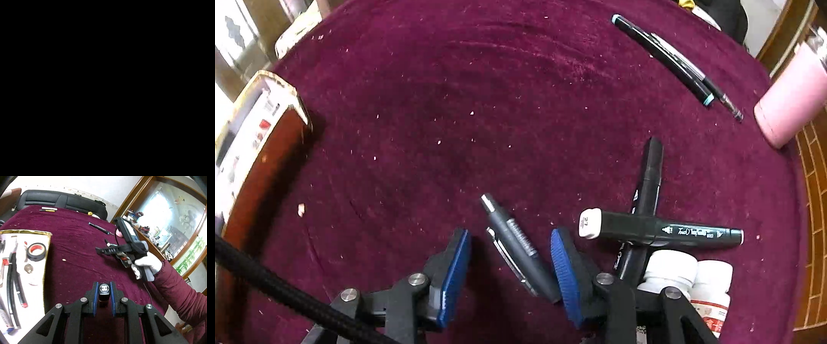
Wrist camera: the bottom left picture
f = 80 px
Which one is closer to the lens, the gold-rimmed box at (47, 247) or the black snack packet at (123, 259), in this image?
the gold-rimmed box
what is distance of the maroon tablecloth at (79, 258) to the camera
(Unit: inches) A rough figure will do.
around 10 in
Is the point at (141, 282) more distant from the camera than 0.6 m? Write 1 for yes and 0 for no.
0
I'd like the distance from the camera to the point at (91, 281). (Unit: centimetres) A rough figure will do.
around 21 cm
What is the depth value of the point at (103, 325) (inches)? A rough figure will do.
around 5 in
